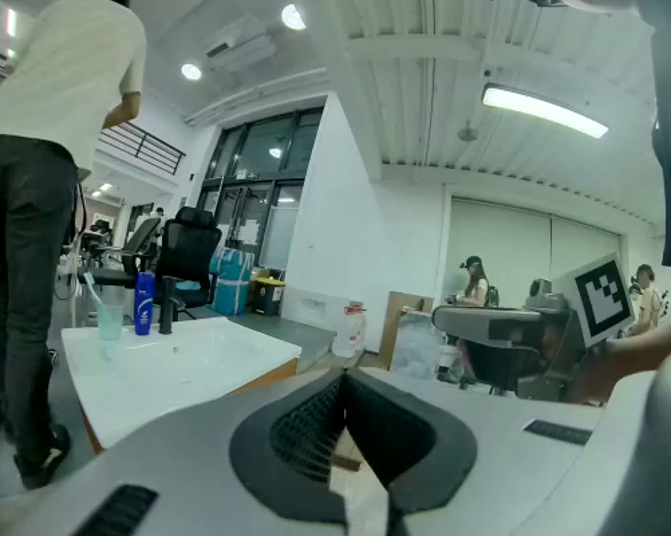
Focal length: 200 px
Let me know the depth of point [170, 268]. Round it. 141cm
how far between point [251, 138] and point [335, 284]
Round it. 445cm
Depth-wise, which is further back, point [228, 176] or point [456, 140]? point [228, 176]
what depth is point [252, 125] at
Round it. 456cm
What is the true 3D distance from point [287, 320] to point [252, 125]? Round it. 514cm
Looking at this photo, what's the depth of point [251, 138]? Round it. 449cm
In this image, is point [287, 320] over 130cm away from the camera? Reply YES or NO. YES
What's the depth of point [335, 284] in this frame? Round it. 301cm
